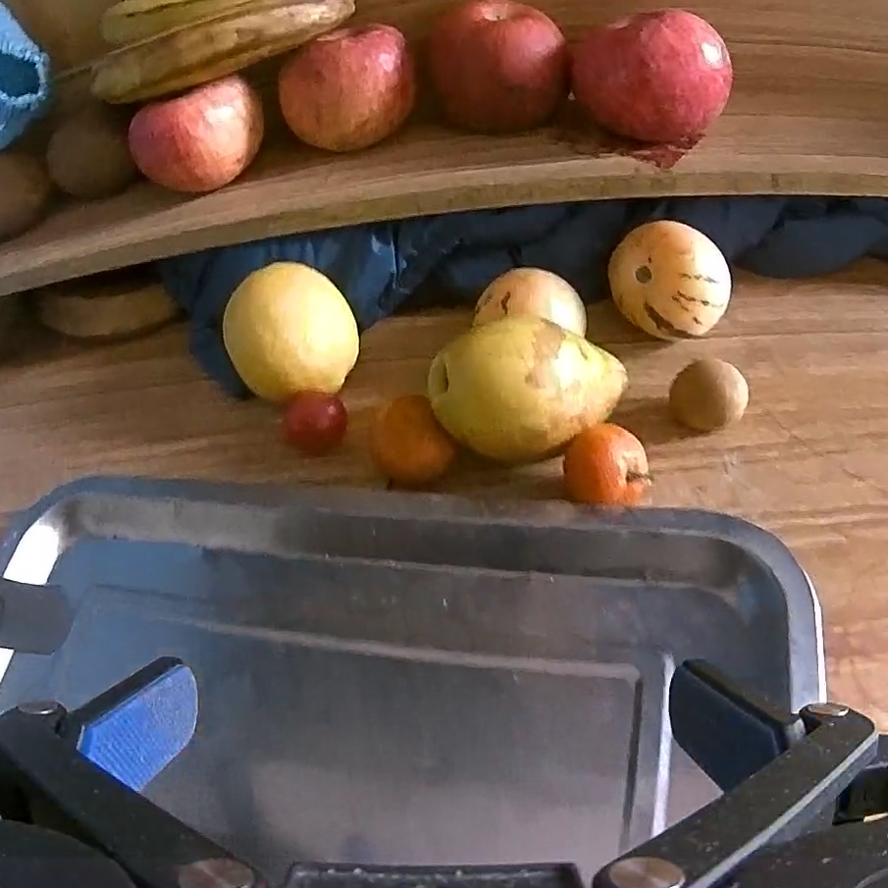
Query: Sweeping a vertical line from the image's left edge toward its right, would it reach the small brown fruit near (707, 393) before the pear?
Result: no
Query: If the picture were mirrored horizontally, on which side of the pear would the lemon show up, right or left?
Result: right
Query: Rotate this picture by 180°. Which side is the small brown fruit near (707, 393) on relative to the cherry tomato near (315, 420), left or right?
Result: left
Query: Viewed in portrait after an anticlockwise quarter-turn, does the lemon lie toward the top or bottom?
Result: bottom
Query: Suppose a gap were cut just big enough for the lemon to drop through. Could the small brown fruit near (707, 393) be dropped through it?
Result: yes
